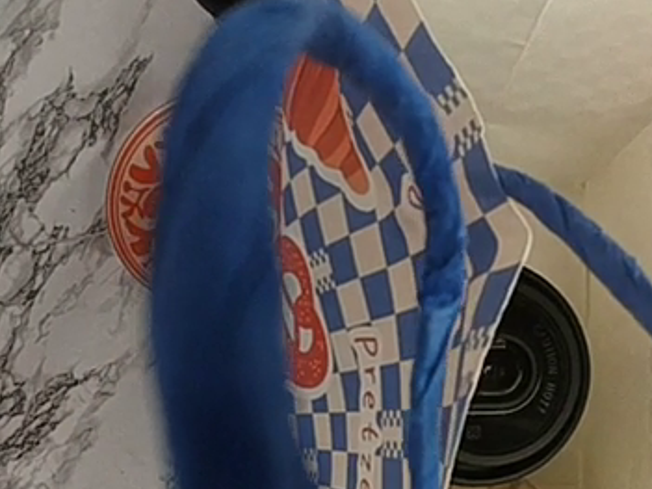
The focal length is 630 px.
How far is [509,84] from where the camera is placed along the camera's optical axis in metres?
0.24

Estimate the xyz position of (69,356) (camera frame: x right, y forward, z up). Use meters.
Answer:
(-0.157, 0.356, -0.065)

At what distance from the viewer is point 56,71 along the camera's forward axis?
395mm

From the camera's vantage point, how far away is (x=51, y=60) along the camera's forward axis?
1.300 feet

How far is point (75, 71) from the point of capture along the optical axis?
394mm

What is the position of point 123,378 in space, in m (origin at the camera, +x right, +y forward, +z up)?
(-0.121, 0.353, -0.077)

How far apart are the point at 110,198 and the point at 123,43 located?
14.0 cm

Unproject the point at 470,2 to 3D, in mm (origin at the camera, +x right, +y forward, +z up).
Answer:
(50, 212, 88)

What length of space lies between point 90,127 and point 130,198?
0.09 metres

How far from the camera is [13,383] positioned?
35.3 cm

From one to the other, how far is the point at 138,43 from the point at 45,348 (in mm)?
203

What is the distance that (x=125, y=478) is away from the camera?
34.2cm

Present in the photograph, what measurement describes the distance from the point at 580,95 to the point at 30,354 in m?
0.34

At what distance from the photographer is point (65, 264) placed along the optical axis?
1.206 feet

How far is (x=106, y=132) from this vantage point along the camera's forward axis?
38.4 cm

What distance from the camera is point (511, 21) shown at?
216mm
